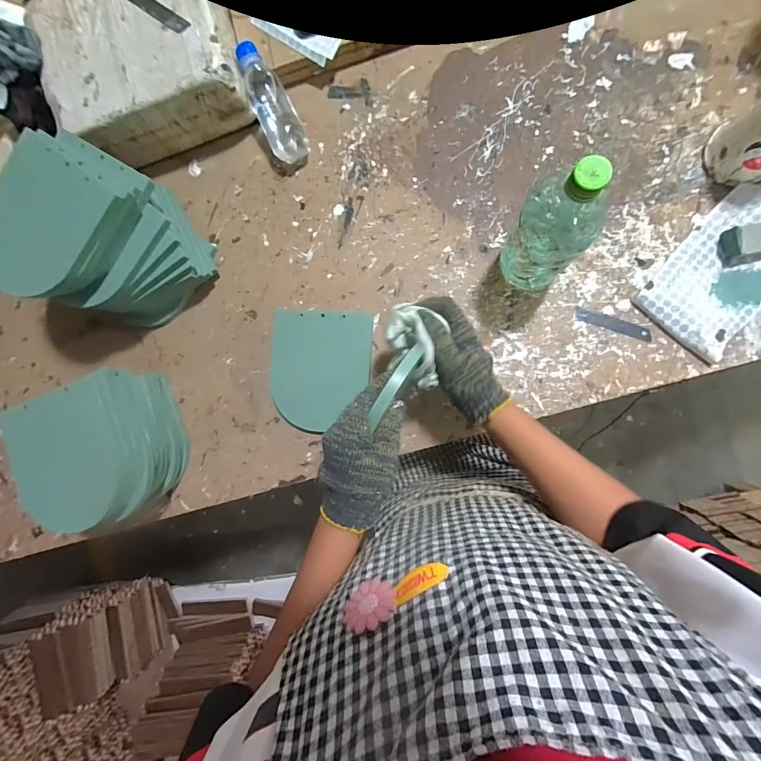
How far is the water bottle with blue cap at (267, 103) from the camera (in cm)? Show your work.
Opposite edges: (242, 41), (298, 166)
True size ≈ 18.9 cm
Apparent size = √((298 − 242)² + (166 − 41)²) = 137 px
Focal length ≈ 360 px
Distance from the camera = focal length × true size / apparent size = 360 × 18.9 / 137 = 49.7 cm
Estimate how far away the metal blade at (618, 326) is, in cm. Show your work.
Opposite edges: (575, 312), (652, 336)
True size ≈ 10.6 cm
Apparent size = √((652 − 575)² + (336 − 312)²) = 81 px
Distance from the camera = focal length × true size / apparent size = 360 × 10.6 / 81 = 47.1 cm
